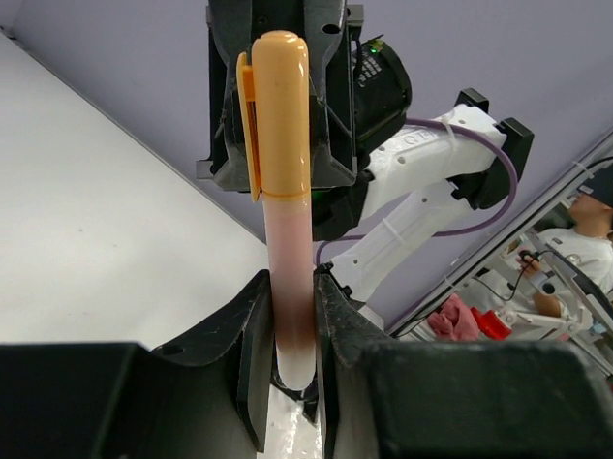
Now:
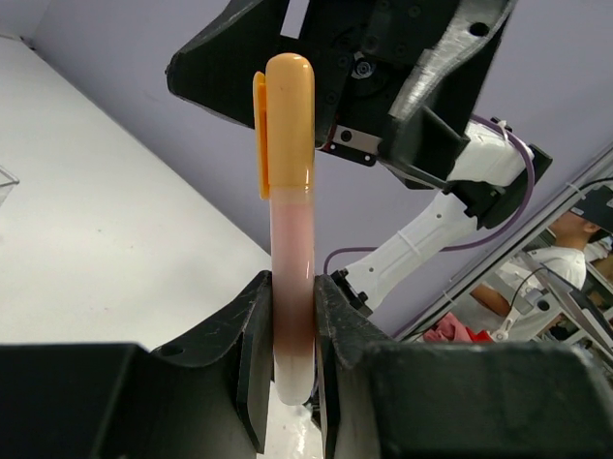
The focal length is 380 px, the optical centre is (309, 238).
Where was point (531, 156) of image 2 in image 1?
moved
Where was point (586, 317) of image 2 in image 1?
[590, 302]
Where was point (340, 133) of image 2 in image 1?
moved
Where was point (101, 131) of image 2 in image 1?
[85, 123]
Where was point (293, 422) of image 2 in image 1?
[283, 418]
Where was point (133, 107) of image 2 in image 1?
[119, 96]
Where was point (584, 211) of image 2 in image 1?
[593, 190]
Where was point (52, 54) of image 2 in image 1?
[33, 43]
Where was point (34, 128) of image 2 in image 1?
[11, 125]
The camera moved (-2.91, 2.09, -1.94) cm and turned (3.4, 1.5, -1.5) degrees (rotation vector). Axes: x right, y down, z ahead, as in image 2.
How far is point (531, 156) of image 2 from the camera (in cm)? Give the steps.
In image 1: it moved, so can't triangulate
Estimated depth ≈ 45.3 cm
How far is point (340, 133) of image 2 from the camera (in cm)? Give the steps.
In image 1: it moved, so can't triangulate
Estimated depth ≈ 20.2 cm
